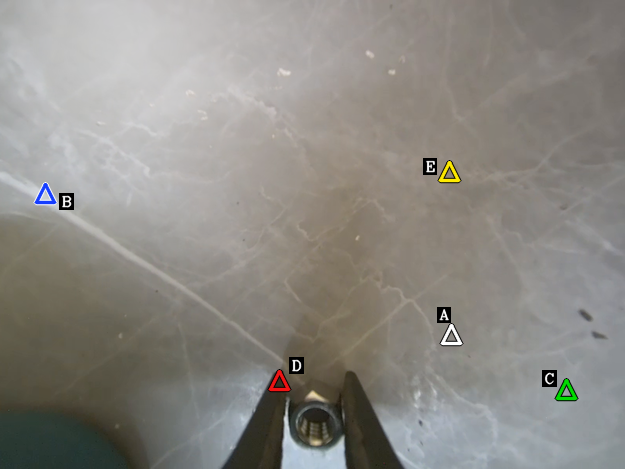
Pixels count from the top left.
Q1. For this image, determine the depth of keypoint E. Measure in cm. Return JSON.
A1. {"answer_cm": 9.4}

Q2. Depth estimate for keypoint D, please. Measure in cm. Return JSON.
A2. {"answer_cm": 8.8}

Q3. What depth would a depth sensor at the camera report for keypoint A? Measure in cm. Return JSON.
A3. {"answer_cm": 9.8}

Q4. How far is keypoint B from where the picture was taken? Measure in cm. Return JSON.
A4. {"answer_cm": 9.8}

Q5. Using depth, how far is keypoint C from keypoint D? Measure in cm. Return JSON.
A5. {"answer_cm": 10.5}

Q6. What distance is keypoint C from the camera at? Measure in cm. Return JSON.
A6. {"answer_cm": 9.9}

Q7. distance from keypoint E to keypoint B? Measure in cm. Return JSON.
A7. {"answer_cm": 15.1}

